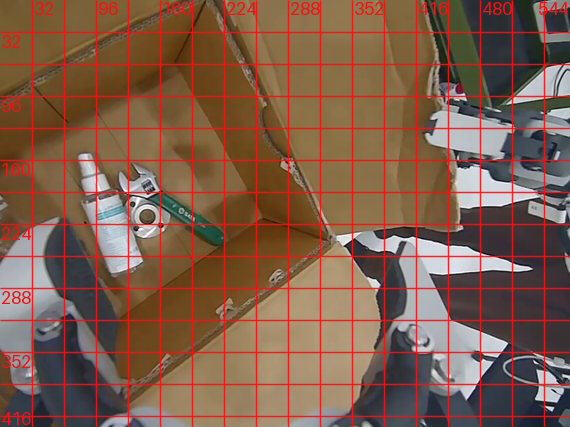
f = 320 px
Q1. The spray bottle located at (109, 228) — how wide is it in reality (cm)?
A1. 4.1 centimeters

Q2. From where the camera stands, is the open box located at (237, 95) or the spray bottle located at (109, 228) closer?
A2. the open box

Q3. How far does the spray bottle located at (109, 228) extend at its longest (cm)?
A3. 13.8 centimeters

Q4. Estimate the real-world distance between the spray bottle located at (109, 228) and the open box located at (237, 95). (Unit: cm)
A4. 19.2 centimeters

